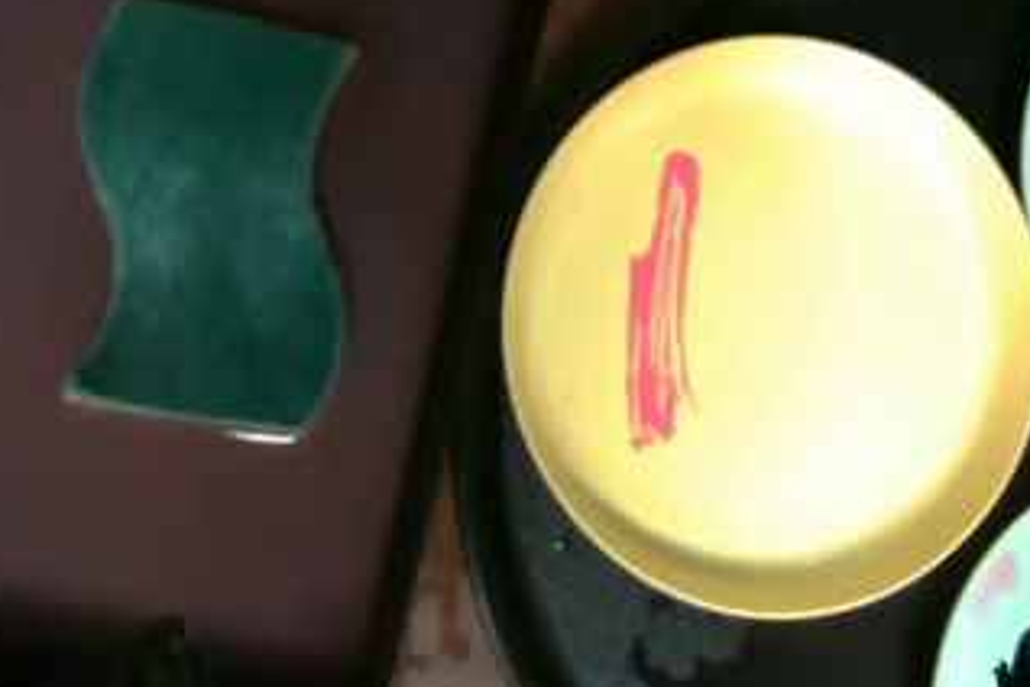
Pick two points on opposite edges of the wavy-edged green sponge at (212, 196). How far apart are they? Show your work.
Real span ≈ 11.5 cm
Endpoints: (202, 420), (222, 12)
Span in the image = sqrt((222 - 202)^2 + (420 - 12)^2) = 408 px
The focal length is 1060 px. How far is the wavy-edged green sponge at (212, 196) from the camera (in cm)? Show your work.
Distance = focal length * real span / span in the image = 1060 * 11.5 / 408 = 29.9 cm
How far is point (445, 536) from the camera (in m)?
0.329
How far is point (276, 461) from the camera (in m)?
0.317
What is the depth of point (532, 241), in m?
0.324
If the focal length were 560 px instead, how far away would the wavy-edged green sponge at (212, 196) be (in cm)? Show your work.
Distance = focal length * real span / span in the image = 560 * 11.5 / 408 = 15.8 cm
